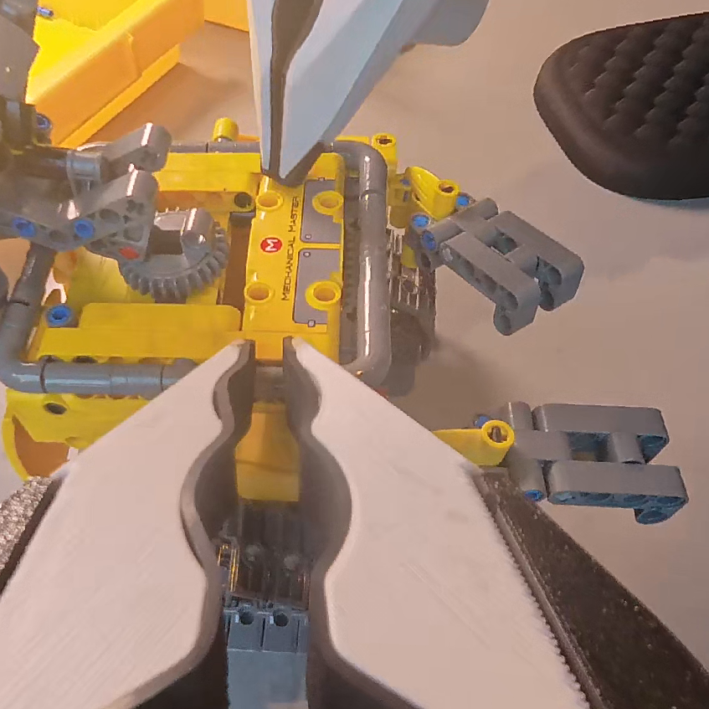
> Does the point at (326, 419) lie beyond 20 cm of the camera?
No.
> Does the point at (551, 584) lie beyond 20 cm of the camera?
No.
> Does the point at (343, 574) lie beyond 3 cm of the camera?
Yes.
